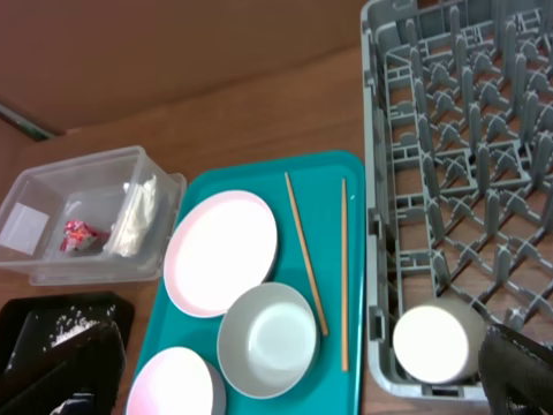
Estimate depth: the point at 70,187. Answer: 73.7 cm
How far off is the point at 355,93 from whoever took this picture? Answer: 57.3 cm
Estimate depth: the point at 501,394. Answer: 8.2 cm
